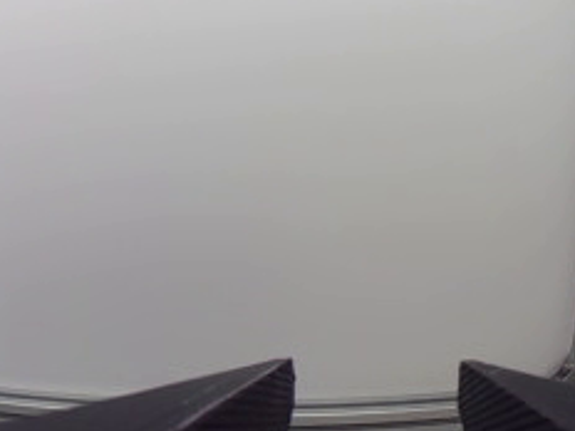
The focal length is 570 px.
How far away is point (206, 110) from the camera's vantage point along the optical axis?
59.1 cm

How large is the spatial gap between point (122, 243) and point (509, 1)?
51.2 cm

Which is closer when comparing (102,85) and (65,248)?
(102,85)

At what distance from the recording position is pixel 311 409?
63.7cm

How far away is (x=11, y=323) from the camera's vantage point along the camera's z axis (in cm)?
64.8

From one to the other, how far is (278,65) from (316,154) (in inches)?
4.07

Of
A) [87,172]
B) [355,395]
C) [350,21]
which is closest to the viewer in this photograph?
[350,21]

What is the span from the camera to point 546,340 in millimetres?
650

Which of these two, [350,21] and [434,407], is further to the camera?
[434,407]

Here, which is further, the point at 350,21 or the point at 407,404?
the point at 407,404

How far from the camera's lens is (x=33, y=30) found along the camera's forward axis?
0.570 m

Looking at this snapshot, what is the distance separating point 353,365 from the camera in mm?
656

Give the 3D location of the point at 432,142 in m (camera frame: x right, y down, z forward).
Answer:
(0.157, -0.081, 0.597)

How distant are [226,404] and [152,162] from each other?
54.5 cm

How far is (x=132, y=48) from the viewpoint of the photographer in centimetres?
57.6

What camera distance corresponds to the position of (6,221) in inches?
24.38

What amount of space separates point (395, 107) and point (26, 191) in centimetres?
43.2

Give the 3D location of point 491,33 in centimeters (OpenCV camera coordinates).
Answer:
(21.9, -20.3, 56.9)

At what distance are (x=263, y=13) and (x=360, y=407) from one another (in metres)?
0.461

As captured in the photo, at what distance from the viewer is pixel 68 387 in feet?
2.187

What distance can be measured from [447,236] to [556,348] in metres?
0.221

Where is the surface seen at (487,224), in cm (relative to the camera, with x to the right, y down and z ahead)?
(22.7, 1.0, 61.7)

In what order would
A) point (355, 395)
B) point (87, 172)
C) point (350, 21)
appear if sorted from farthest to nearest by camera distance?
point (355, 395) > point (87, 172) > point (350, 21)
